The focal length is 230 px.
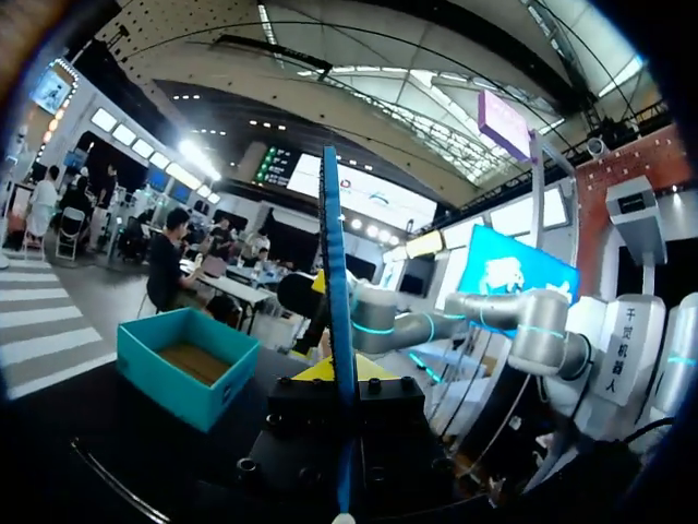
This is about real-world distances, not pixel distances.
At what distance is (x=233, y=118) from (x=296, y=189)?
136.04 inches

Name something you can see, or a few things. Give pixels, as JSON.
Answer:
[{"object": "insole", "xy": [333, 317]}]

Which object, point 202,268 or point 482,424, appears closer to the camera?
point 482,424

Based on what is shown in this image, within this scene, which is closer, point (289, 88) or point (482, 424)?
point (482, 424)

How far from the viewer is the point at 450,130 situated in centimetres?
462.9

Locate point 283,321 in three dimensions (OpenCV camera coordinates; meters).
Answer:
(-0.737, 0.625, 2.553)

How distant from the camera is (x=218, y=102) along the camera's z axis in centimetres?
508.5

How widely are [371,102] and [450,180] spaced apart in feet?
10.482

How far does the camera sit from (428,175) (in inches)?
228.08

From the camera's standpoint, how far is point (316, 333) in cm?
35.8

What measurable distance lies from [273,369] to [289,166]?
294.56 inches

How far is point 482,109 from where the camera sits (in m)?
1.527

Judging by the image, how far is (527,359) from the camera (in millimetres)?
326

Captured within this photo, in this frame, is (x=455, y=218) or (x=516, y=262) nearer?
(x=516, y=262)

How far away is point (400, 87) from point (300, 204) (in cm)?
477.7

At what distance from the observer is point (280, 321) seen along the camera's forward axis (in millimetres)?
2516

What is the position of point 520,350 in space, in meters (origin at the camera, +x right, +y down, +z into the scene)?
(0.357, 0.171, 0.351)

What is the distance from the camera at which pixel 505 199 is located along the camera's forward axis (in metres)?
4.125
